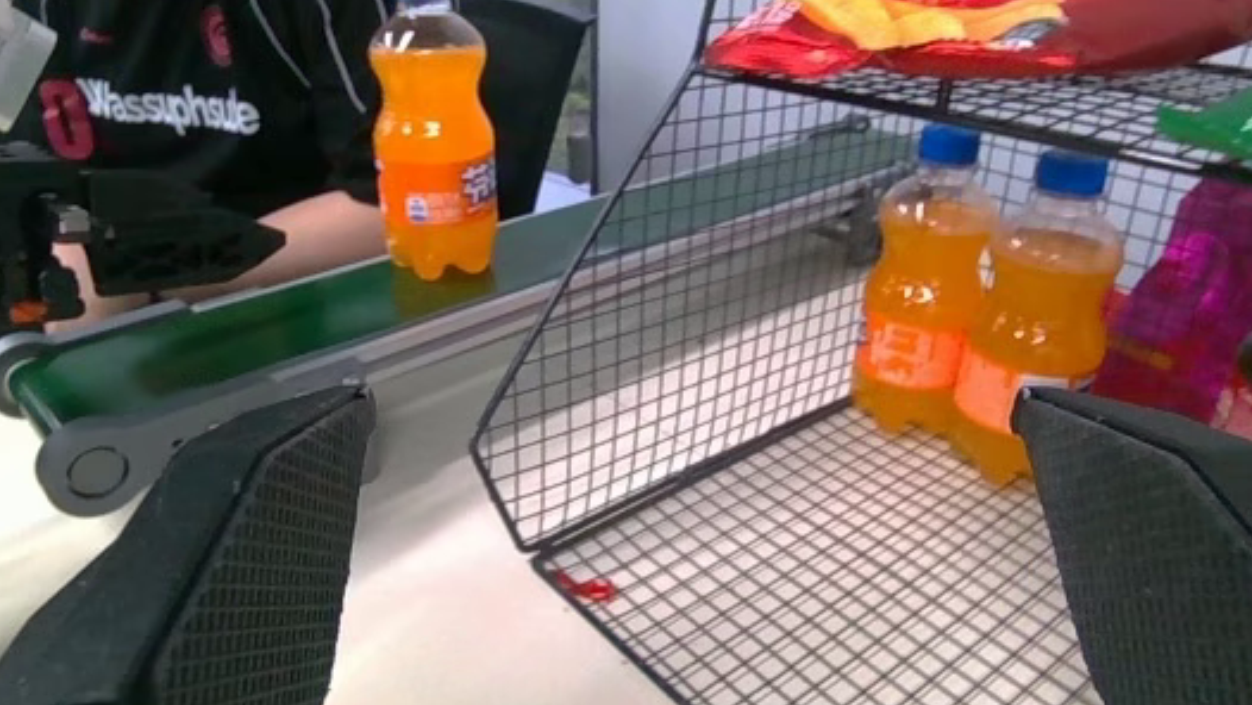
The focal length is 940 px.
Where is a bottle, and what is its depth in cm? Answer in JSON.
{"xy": [436, 165], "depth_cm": 47.7}
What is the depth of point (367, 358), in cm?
44.0
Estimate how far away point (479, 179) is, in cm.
49.1
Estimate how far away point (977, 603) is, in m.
0.382
